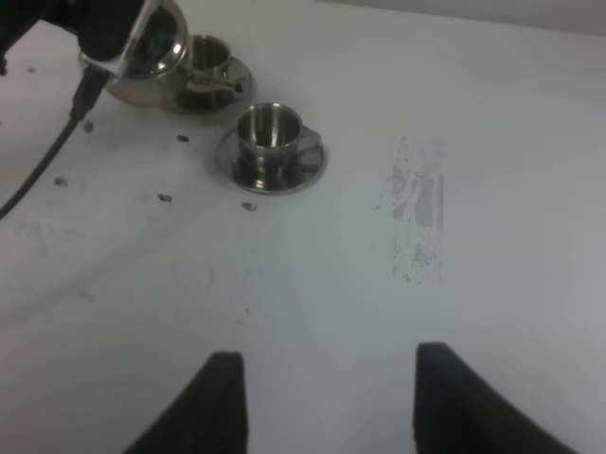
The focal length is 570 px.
distance camera to the point at (181, 214):
46.9cm.
camera depth of the point at (333, 238):
46.0cm.
the point at (288, 33) depth (from camera):
64.8cm.
line length the point at (311, 76) to the point at (181, 214):
22.6cm.
range offset the point at (311, 76) behind the point at (100, 383):
22.7cm.
camera-to-point at (545, 318) distance:
42.2cm.
the point at (167, 338) depth (from camera):
39.6cm.
